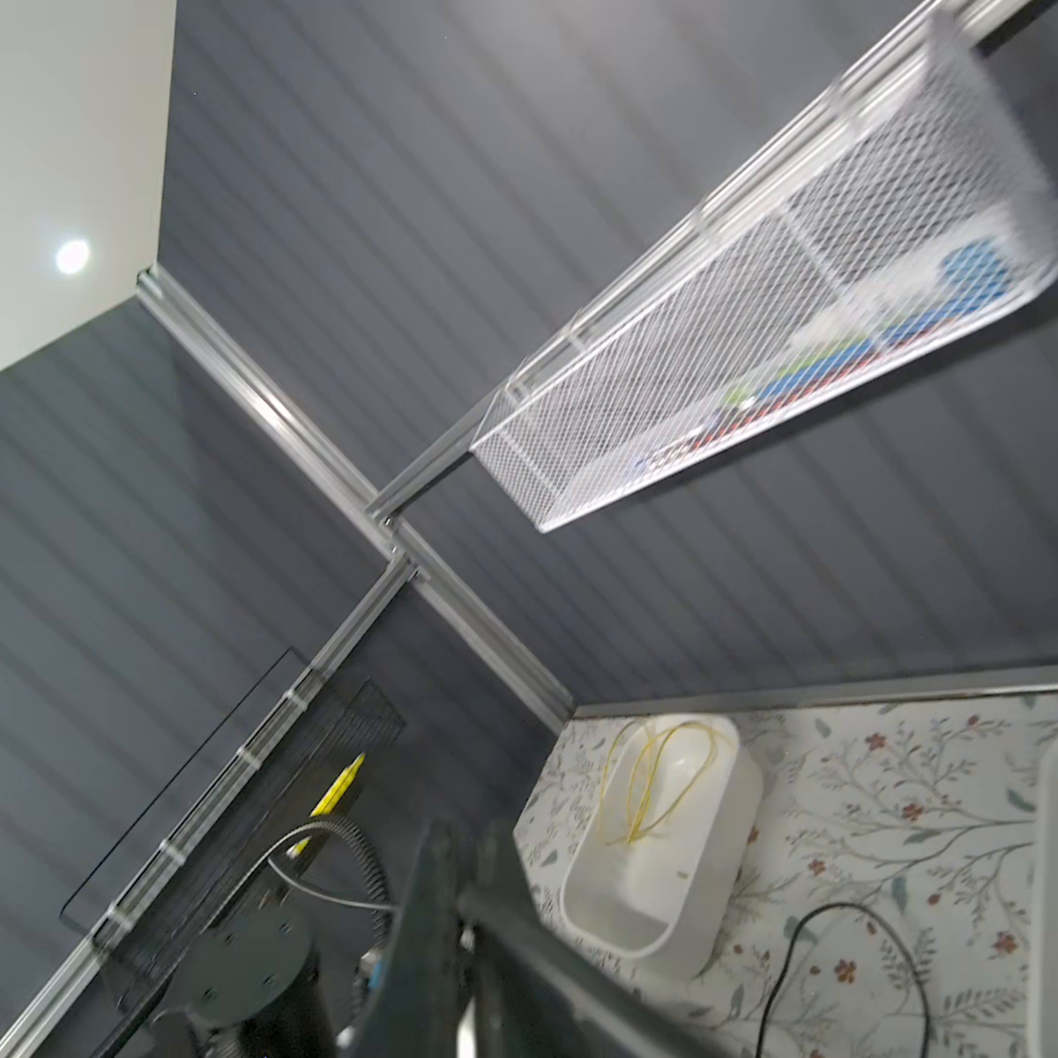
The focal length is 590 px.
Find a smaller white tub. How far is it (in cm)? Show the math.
Location: (645, 890)
Edges: (593, 816), (739, 863)
Span in the image = sqrt((739 - 593)**2 + (863 - 816)**2) = 153 px
Physical span ~ 16.5 cm
Distance = focal length * physical span / span in the image = 590 * 16.5 / 153 = 63.6 cm
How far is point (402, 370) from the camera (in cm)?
74.2
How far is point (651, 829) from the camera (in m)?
0.68
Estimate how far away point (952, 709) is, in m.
0.53
